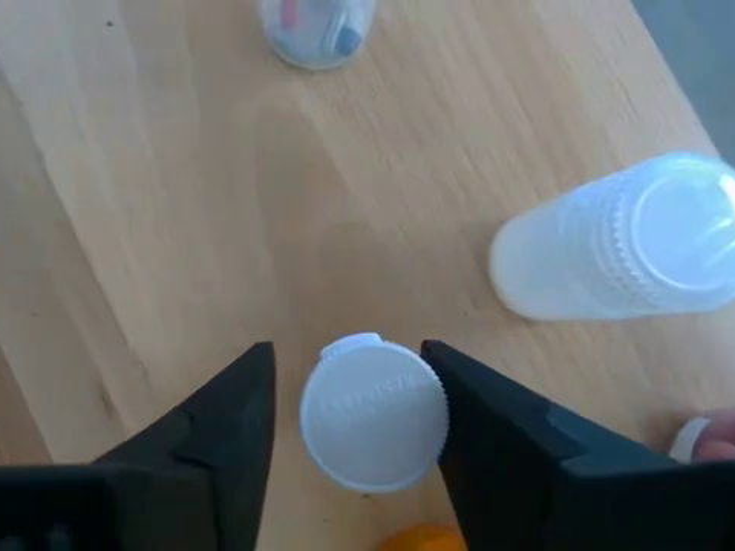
- What gripper opening do I need for the white-capped pink bottle (mm)? Roughly is fine.
- approx. 26 mm
- Estimate the distance between the camera and the white-capped pink bottle. [mm] Roughly is fine.
- approx. 87 mm
